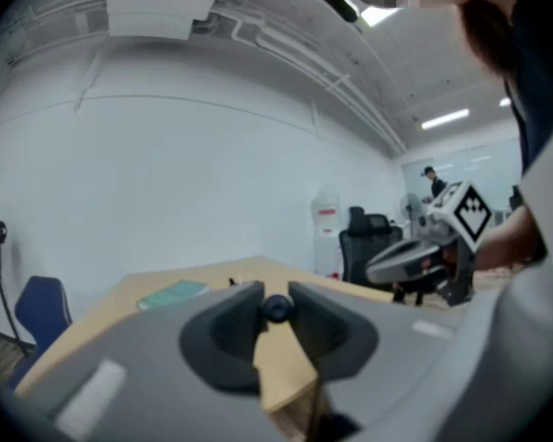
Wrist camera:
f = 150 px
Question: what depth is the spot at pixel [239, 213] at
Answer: 1.16 m.

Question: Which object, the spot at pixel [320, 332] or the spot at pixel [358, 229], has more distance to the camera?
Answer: The spot at pixel [358, 229].

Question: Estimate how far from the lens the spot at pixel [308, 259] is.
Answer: 1.55 m.

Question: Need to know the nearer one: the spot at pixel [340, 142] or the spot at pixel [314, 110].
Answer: The spot at pixel [314, 110].

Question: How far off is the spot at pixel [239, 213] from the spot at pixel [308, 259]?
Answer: 0.88 m.

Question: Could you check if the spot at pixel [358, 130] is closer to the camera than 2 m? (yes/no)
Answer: No.

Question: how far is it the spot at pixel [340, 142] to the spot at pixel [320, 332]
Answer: 2.57 m.

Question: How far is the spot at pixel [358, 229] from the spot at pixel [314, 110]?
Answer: 1.77 m.

